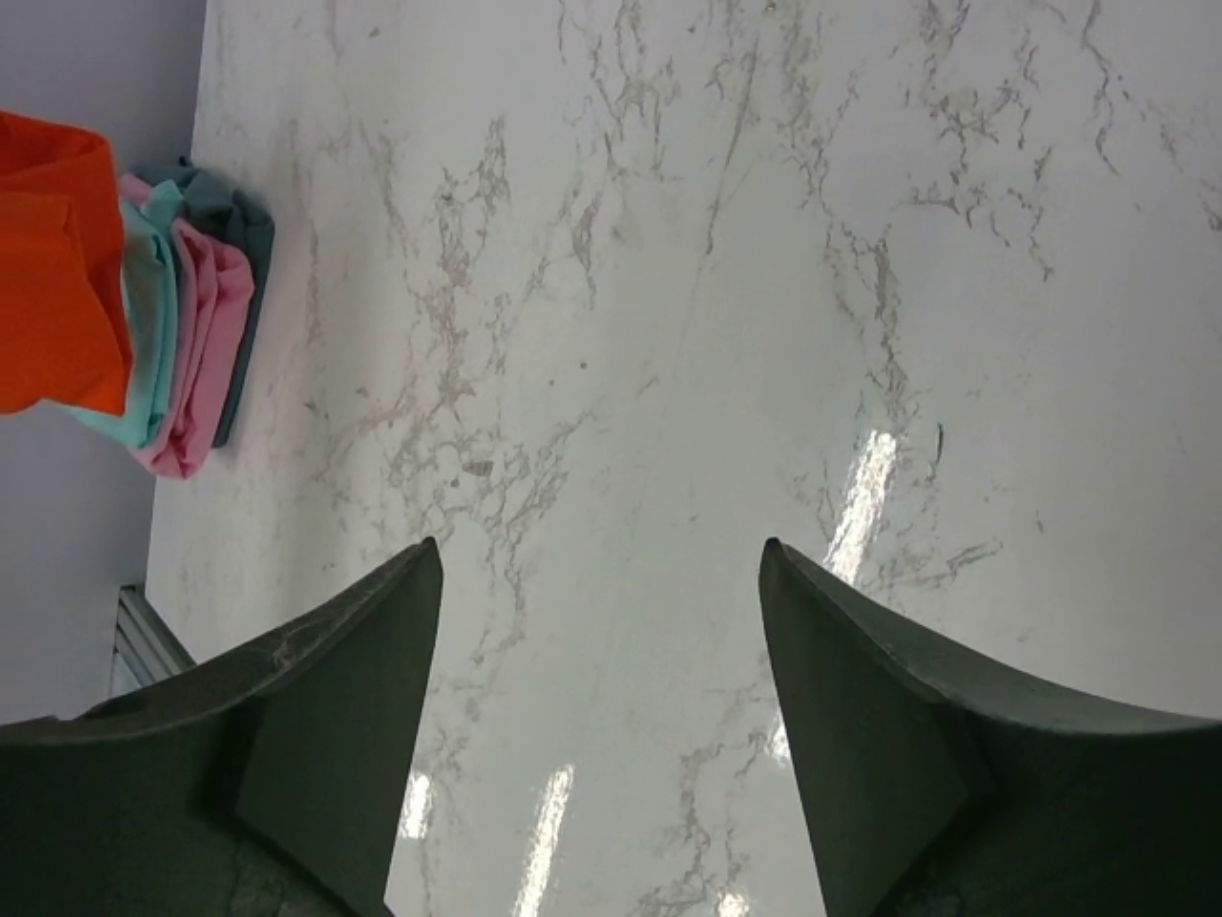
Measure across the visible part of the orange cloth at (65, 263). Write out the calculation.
Actual size: about 16.4 cm
Endpoints: (65, 127), (65, 402)
Size in pixels = 402 - 127 = 275 px
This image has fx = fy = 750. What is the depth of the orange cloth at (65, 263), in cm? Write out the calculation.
Depth = focal length * actual size / size in pixels = 750 * 16.4 / 275 = 44.7 cm
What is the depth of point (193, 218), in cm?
54.5
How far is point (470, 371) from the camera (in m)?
0.412
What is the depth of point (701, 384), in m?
0.313
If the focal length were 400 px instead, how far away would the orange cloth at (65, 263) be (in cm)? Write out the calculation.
Depth = focal length * actual size / size in pixels = 400 * 16.4 / 275 = 23.9 cm
